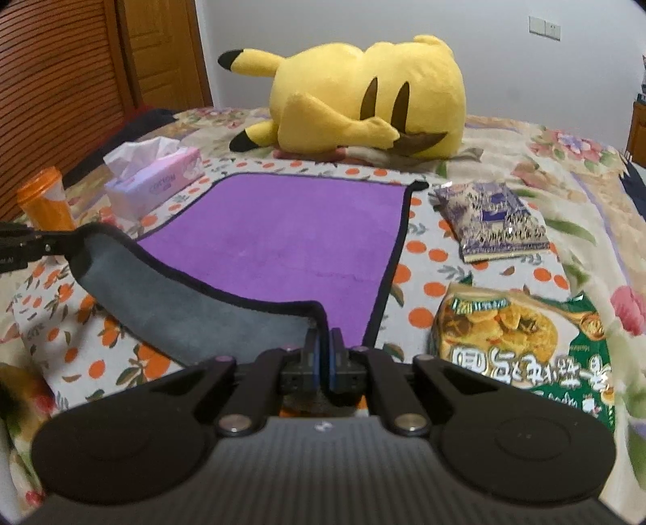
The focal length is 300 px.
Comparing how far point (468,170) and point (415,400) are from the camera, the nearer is point (415,400).
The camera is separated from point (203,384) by 70 millimetres.
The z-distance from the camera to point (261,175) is 449 millimetres.
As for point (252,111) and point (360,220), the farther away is point (252,111).
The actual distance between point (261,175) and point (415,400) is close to 439 millimetres.
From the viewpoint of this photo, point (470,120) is 653 millimetres away.
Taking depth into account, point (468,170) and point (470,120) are 308 millimetres apart.
